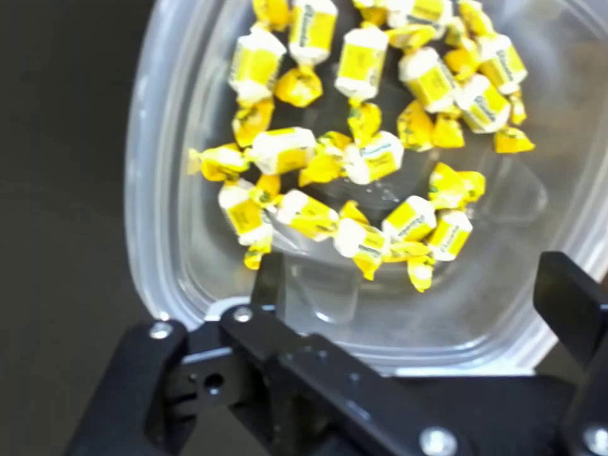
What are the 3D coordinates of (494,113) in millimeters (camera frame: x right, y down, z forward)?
(78, -47, 187)

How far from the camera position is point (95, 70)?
177 mm

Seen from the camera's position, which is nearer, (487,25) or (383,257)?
(487,25)

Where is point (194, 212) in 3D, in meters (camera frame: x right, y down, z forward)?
(-0.044, -0.006, 0.189)

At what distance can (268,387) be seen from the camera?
9.9 centimetres

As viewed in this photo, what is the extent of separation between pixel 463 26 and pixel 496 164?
62 mm

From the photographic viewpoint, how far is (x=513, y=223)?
20.7 cm

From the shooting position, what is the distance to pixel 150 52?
14.1 centimetres

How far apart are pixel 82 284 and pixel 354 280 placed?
4.74 inches

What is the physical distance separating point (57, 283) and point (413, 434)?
0.593 ft

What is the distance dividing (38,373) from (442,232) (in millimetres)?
194

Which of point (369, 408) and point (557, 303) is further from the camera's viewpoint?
point (557, 303)

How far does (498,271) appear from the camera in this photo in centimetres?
21.4

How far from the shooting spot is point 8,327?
0.680ft

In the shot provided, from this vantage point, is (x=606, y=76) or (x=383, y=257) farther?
(x=383, y=257)

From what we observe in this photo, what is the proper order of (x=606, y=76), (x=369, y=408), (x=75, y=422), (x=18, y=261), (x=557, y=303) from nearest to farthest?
(x=369, y=408), (x=557, y=303), (x=606, y=76), (x=18, y=261), (x=75, y=422)

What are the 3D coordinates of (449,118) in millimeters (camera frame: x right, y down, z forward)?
(60, -46, 191)

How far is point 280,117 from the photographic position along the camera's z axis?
19.2 cm

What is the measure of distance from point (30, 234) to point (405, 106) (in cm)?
16.3

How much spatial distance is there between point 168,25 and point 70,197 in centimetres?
8.9

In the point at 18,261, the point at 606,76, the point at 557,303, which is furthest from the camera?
the point at 18,261

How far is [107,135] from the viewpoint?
7.30 inches

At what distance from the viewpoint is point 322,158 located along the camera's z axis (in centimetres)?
19.3
